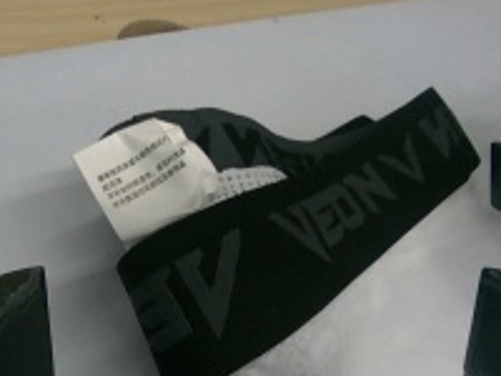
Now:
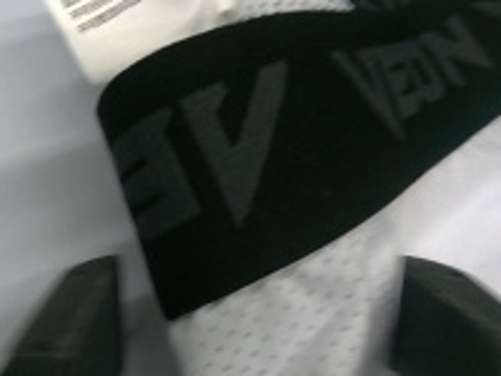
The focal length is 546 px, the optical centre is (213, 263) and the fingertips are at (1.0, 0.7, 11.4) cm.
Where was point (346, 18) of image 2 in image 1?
[282, 187]
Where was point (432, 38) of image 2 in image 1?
[353, 179]
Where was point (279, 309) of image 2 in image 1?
out of view
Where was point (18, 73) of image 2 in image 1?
[46, 215]
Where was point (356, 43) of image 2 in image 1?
[289, 202]
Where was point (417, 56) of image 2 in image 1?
[341, 194]
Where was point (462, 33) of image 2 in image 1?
[373, 175]
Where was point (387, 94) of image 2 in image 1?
[315, 232]
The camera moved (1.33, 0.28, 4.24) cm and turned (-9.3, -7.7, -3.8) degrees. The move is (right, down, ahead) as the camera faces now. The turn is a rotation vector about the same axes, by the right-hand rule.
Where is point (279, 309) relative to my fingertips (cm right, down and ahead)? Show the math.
In image 1: out of view, so can't triangulate
Depth by eye ~ 7.8 cm
Right of the camera = (x - centre x) * depth / focal length = (279 - 213) * 7.8 / 546 = 0.9 cm
Down from the camera = (y - centre y) * depth / focal length = (309 - 263) * 7.8 / 546 = 0.7 cm
From the fingertips = (right, down, depth) - fingertips = (0.9, 0.7, 7.8) - (1.0, 0.7, 11.4) = (-0.1, 0.0, -3.6) cm
Would closing now pinch that exact spot? maybe
